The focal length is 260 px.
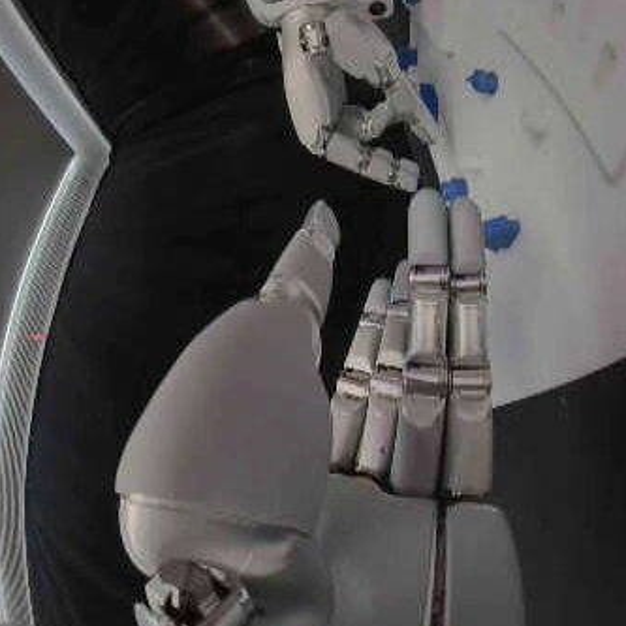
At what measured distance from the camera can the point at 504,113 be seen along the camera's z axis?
5.13 inches

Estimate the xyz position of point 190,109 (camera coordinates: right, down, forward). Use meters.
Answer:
(-0.774, -1.058, 1.364)

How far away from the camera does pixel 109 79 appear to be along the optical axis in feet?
3.614

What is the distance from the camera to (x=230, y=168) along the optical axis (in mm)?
1063

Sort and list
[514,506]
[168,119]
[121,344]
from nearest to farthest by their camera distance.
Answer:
[514,506] < [121,344] < [168,119]

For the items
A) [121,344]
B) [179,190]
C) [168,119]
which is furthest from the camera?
[168,119]

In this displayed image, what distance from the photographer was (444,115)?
0.229 m

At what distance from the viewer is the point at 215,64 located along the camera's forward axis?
1161mm

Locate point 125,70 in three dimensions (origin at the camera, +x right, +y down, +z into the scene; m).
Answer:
(-1.156, -1.235, 1.082)

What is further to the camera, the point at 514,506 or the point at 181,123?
the point at 181,123

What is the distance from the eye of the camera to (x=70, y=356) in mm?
889

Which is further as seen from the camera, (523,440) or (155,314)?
(155,314)

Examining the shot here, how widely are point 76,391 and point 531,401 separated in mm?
1392

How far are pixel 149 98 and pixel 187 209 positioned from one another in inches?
37.47

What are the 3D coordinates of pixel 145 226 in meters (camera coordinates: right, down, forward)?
(-0.827, -0.352, 1.097)

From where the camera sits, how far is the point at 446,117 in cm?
22.5

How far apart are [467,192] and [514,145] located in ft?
0.257

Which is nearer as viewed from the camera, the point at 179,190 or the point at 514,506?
the point at 514,506

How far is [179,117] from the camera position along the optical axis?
1.374 meters

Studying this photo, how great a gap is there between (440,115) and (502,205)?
139mm

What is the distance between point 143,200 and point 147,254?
0.357 metres

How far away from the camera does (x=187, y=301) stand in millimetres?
893

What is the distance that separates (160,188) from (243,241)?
67.8cm
